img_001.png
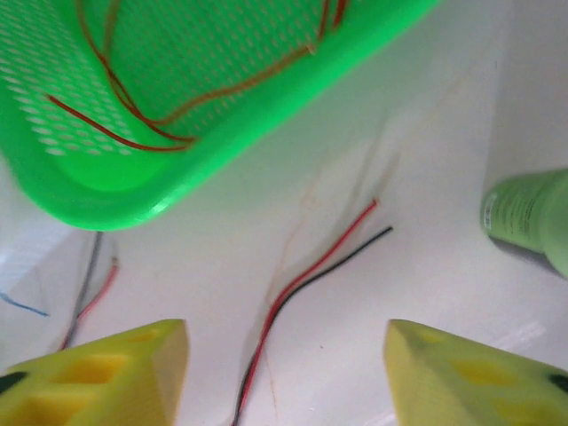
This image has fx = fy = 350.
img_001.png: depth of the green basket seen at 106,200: 17 cm
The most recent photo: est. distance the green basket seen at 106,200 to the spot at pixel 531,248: 20 cm
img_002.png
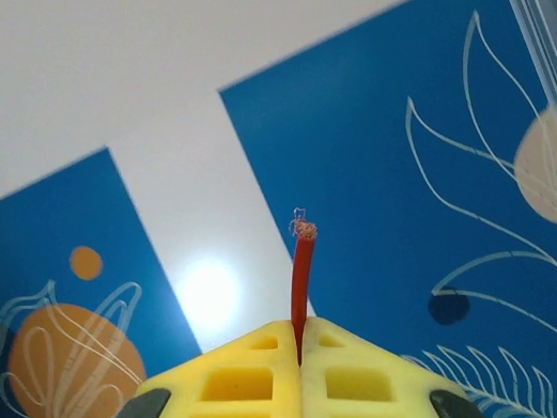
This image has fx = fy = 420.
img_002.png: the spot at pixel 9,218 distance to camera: 44 cm
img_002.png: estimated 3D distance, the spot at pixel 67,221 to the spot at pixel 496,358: 43 cm
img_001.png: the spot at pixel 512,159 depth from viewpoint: 21 cm
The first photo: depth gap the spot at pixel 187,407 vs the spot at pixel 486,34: 6 cm
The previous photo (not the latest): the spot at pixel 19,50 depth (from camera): 22 cm
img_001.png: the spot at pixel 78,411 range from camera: 6 cm
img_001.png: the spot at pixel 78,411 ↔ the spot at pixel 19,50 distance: 24 cm
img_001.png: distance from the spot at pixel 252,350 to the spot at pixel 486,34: 26 cm
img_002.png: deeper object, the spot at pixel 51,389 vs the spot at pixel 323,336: the spot at pixel 51,389
